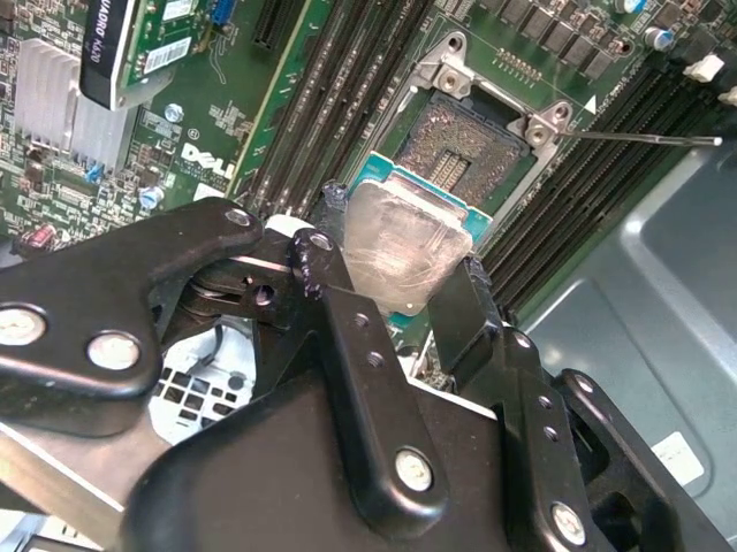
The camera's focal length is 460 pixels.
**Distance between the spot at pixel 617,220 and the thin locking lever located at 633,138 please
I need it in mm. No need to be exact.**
78

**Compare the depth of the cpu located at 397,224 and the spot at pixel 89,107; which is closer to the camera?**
cpu located at 397,224

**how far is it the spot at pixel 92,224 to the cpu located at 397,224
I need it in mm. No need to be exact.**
179

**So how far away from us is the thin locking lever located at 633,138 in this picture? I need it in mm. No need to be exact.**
158

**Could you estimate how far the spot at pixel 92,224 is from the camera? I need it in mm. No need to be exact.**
235

